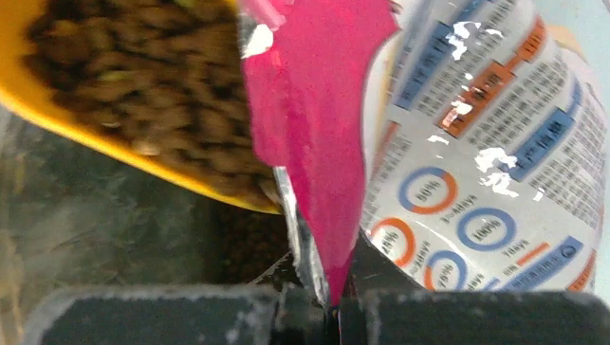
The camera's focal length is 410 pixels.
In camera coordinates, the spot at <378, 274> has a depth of 0.086 meters.
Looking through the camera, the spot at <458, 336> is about 0.031 meters away.
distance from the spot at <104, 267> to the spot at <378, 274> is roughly 0.211 meters
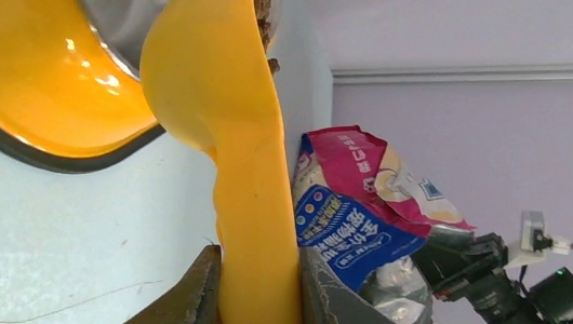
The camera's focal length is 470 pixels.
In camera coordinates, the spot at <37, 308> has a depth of 0.206 meters.
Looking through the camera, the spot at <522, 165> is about 0.998 meters away.
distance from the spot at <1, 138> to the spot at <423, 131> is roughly 0.975 meters
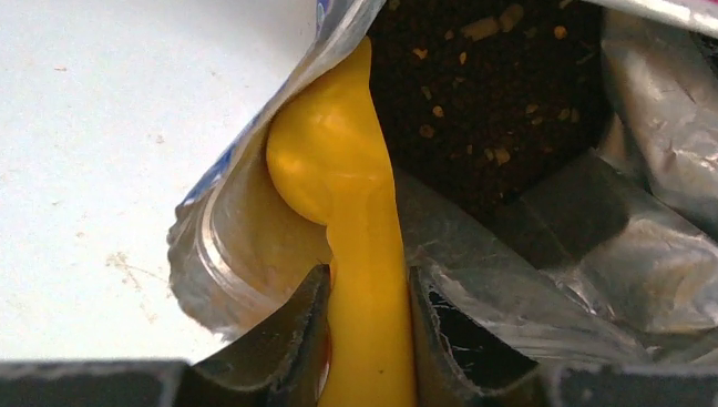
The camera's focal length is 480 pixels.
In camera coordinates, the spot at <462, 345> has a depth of 0.084 meters.
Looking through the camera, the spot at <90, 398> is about 0.033 meters away.
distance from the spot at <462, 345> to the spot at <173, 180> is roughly 0.227 meters
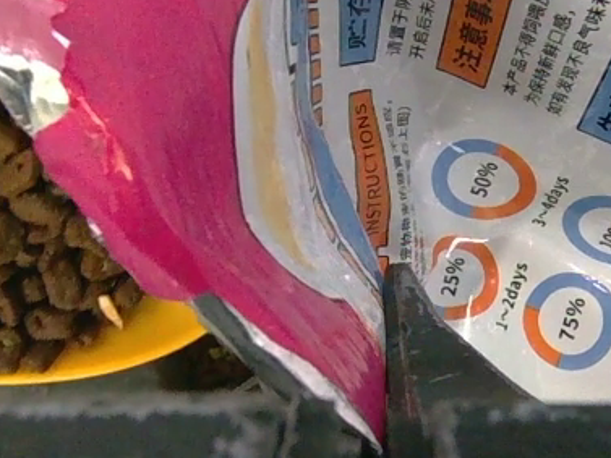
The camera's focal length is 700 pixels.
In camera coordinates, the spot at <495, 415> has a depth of 0.034 meters.
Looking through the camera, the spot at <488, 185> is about 0.200 meters away.
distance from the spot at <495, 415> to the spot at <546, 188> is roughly 0.175 meters
